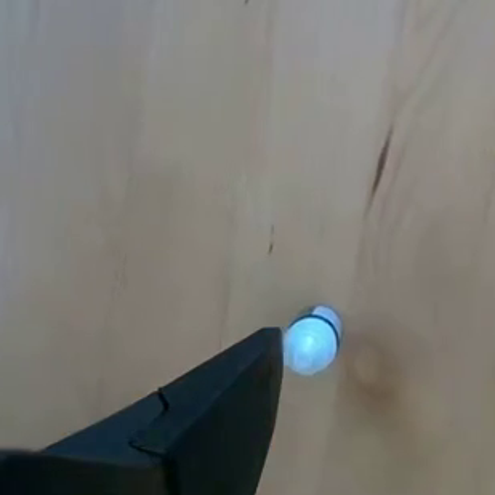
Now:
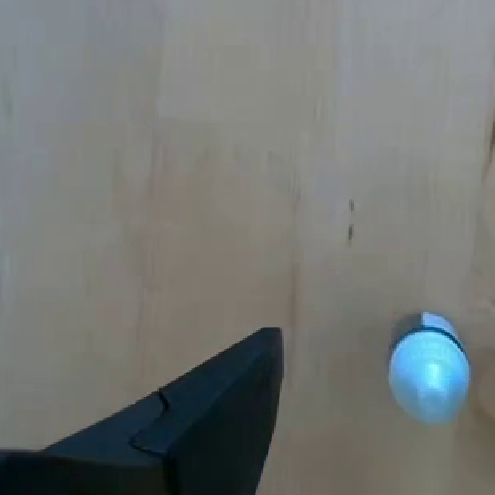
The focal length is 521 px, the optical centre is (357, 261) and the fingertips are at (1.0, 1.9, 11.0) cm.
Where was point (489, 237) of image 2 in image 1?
[367, 255]
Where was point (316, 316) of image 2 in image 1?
[241, 308]
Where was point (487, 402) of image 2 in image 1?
[359, 373]
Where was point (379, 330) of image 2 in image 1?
[284, 318]
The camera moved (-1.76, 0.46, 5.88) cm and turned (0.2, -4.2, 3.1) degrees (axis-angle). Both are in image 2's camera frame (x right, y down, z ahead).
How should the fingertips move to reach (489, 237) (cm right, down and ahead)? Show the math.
Match in image 1: (367, 255)
Lens distortion: small
With the camera's turn undone = (367, 255) rotated by (-0.2, 4.2, -3.1) degrees = (405, 255)
Disparity in x = 405 - 489 = -84 px
Pixels from centre = 405 - 357 = 48 px
Depth = (focal length * move right - pixels from centre * move ahead) / disparity = (521 * (-1.76) - 48 * 5.88) / (-84) = (-916.96 - 282.24) / (-84) = -1199.2 / (-84) = 14.3 cm
Right of the camera = (x - centre x) * depth / focal length = (489 - 357) * 14.3 / 521 = 3.6 cm
Down from the camera = (y - centre y) * depth / focal length = (237 - 261) * 14.3 / 521 = -0.7 cm
From the fingertips = (right, down, depth) - fingertips = (3.6, -0.7, 14.3) - (1.0, 1.9, 11.0) = (2.6, -2.6, 3.3) cm
Between the fingers? no
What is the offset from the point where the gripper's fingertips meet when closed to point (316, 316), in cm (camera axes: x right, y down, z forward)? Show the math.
Match in image 1: (241, 308)
Lens distortion: small
With the camera's turn undone = (241, 308) rotated by (-0.2, 4.2, -3.1) degrees = (283, 314)
Disparity in x = 283 - 316 = -33 px
Pixels from centre = 283 - 357 = -74 px
Depth = (focal length * move right - pixels from centre * move ahead) / disparity = (521 * (-1.76) - (-74) * 5.88) / (-33) = (-916.96 - (-435.12)) / (-33) = -481.84 / (-33) = 14.6 cm
Right of the camera = (x - centre x) * depth / focal length = (316 - 357) * 14.6 / 521 = -1.1 cm
Down from the camera = (y - centre y) * depth / focal length = (316 - 261) * 14.6 / 521 = 1.5 cm
From the fingertips = (right, down, depth) - fingertips = (-1.1, 1.5, 14.6) - (1.0, 1.9, 11.0) = (-2.1, -0.4, 3.6) cm
Between the fingers? no
